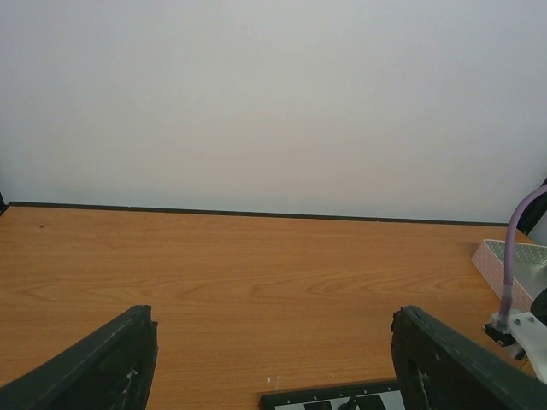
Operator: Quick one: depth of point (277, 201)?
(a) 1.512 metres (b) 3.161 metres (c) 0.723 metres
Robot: (c) 0.723 metres
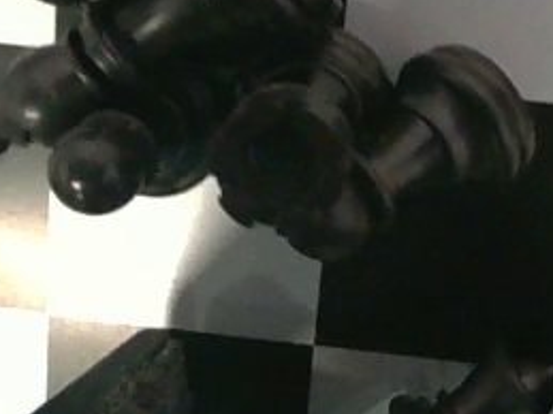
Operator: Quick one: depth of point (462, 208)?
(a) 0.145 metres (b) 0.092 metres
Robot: (b) 0.092 metres
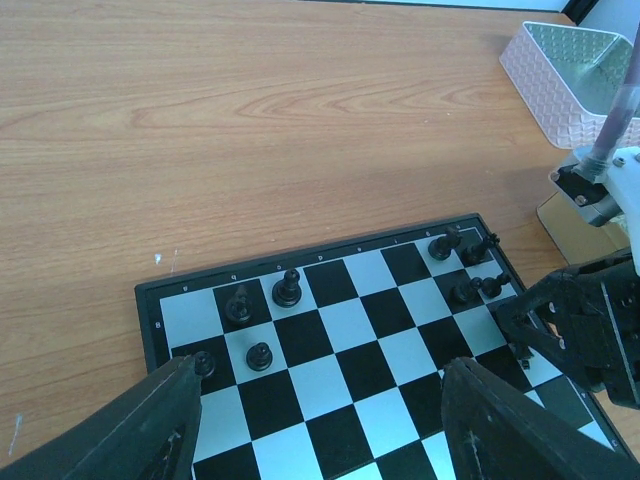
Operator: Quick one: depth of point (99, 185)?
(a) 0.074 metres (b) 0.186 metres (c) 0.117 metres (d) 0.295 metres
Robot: (d) 0.295 metres
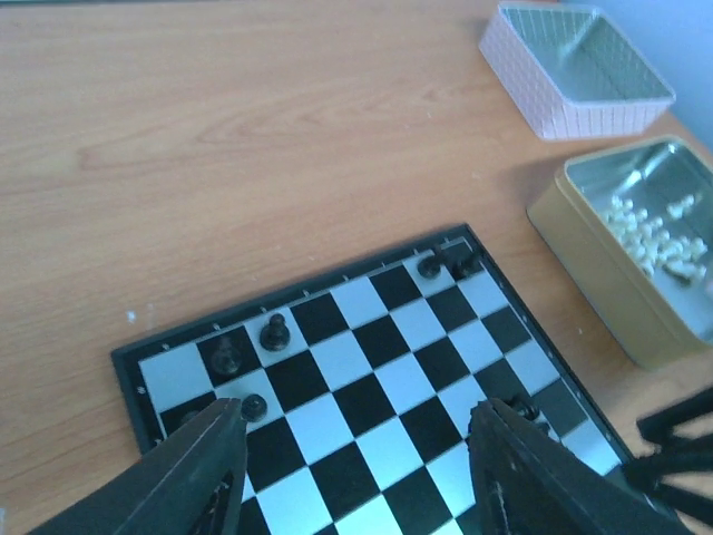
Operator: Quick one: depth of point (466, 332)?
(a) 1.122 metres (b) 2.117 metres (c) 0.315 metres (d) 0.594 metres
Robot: (c) 0.315 metres
